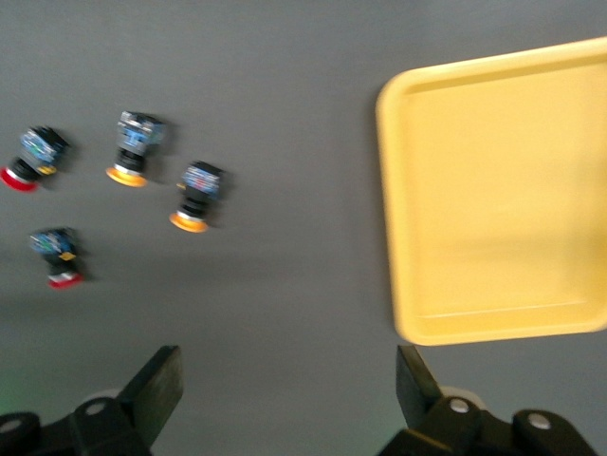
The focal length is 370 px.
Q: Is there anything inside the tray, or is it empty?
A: The tray looks empty.
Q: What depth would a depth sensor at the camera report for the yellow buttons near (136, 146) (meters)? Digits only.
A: 0.399
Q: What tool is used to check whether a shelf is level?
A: A spirit level.
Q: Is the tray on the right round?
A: No, it's rectangular with rounded corners.
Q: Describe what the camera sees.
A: A plain grey surface holds four small dark objects with coloured ends on the left, and part of a large yellow tray on the right. Two black gripper fingers reach in from the bottom of the picture.
